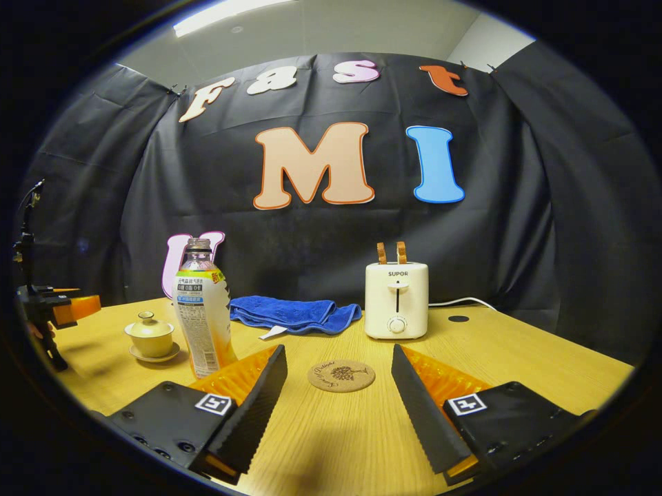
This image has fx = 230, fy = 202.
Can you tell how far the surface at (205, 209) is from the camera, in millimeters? It's 774 mm away.
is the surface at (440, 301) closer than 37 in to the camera yes
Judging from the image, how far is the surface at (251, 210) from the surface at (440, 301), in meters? My estimate is 0.722 m.
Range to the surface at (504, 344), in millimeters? About 292 mm from the camera.
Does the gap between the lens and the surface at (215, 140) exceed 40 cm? yes
